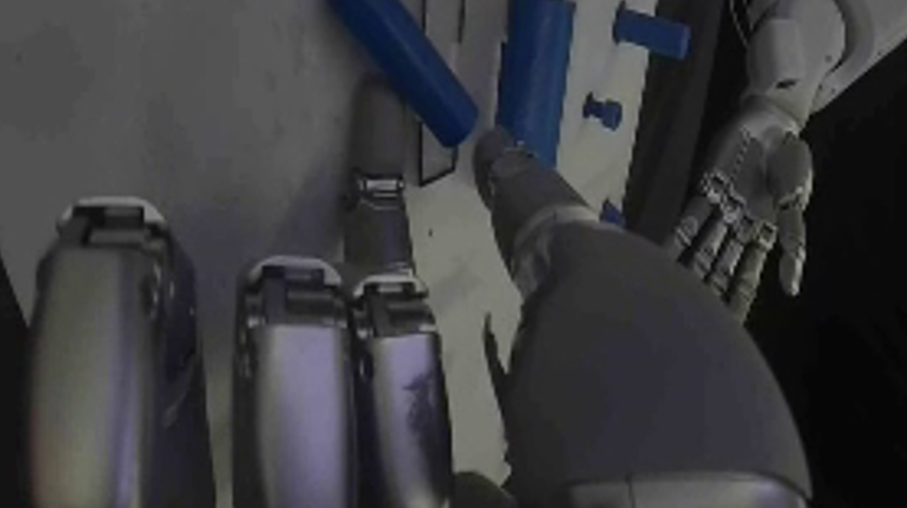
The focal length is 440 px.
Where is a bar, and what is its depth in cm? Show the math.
Location: (404, 44)
Opposite edges: (376, 74), (426, 36)
Size in pixels = √((426 - 376)² + (74 - 36)²) = 63 px
Actual size ≈ 1.7 cm
Depth = focal length × actual size / size in pixels = 440 × 1.7 / 63 = 11.9 cm
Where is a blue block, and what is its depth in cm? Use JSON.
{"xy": [535, 50], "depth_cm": 15.6}
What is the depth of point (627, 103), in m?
0.318
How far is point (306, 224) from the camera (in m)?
0.135
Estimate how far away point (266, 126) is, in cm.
11.6
